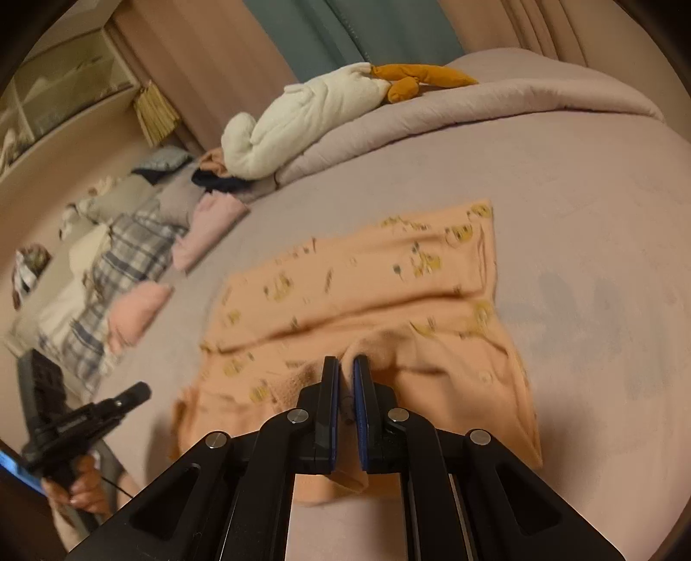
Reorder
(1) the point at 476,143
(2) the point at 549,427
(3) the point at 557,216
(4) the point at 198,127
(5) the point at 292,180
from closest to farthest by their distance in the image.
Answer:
(2) the point at 549,427, (3) the point at 557,216, (1) the point at 476,143, (5) the point at 292,180, (4) the point at 198,127

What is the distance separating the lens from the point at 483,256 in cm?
18.9

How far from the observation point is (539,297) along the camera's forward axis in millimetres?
151

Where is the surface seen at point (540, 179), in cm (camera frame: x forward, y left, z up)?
(22.1, -21.8, 13.3)

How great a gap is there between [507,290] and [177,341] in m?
0.438

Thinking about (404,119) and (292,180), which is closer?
(404,119)

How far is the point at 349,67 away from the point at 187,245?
0.647 m

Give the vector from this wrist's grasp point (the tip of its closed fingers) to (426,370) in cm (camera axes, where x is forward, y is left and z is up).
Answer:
(2.9, -5.0, -0.8)

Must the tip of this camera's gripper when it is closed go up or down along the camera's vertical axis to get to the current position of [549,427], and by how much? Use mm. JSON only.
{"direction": "down", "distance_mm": 32}

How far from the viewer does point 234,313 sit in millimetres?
304

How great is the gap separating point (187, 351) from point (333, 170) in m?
0.457

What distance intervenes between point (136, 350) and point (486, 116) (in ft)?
2.698

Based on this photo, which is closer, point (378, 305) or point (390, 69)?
point (378, 305)

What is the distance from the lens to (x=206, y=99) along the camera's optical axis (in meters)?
1.010

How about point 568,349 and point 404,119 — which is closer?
point 568,349

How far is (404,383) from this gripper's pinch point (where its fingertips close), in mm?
49

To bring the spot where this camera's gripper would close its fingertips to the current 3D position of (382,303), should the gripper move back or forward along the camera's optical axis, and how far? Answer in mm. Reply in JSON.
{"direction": "forward", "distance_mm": 78}

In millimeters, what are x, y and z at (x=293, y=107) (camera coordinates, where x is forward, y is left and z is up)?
(518, 121, 455)

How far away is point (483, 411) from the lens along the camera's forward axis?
0.410ft

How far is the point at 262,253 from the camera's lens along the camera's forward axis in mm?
422

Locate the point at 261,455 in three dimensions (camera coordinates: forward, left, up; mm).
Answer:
(59, 21, -41)

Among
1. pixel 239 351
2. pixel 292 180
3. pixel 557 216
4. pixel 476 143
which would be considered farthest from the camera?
pixel 292 180

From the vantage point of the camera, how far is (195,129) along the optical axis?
3.768 feet

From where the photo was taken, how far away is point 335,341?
8.36 inches

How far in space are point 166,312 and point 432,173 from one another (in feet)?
1.847

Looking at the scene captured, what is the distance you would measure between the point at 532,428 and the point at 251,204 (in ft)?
2.510

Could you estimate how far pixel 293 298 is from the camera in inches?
10.48
